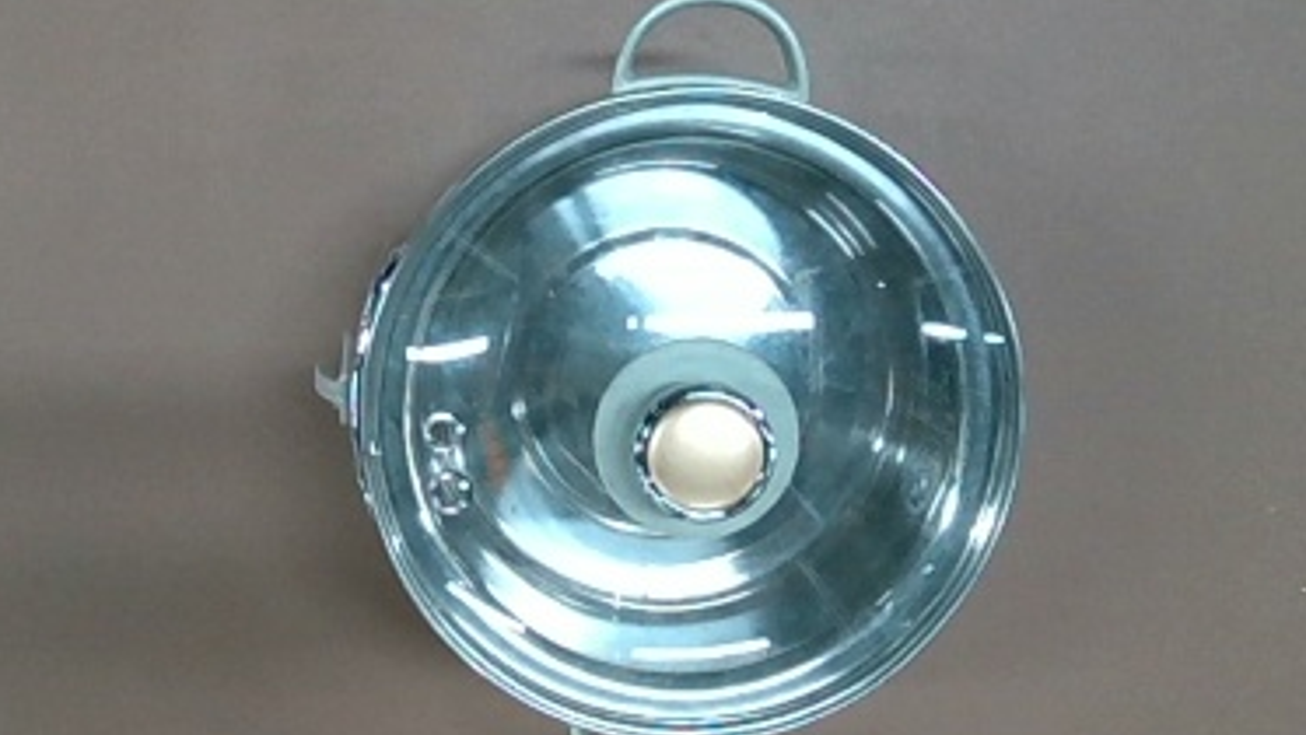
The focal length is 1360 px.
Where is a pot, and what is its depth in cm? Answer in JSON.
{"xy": [691, 418], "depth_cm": 43.9}
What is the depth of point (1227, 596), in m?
0.633
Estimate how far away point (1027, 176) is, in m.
0.610
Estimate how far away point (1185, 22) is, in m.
0.601
